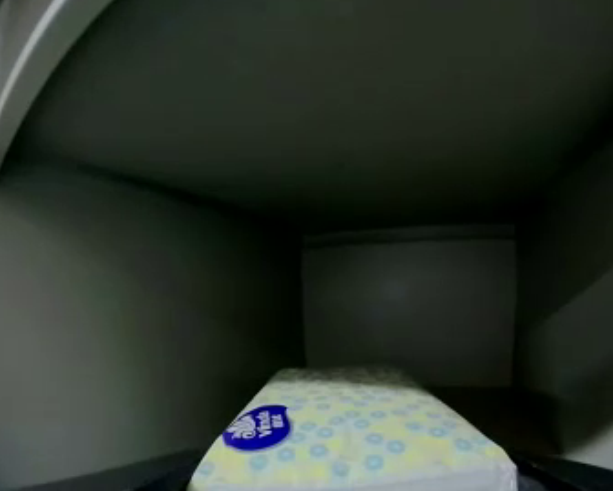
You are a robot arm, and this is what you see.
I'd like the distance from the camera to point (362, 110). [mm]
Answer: I'd estimate 119 mm.
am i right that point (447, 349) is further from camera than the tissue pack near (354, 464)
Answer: yep
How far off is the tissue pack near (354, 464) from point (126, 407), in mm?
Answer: Just about 179 mm.
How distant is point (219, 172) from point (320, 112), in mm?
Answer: My estimate is 91 mm.
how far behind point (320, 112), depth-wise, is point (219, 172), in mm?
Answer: Point (219, 172) is 65 mm farther back.
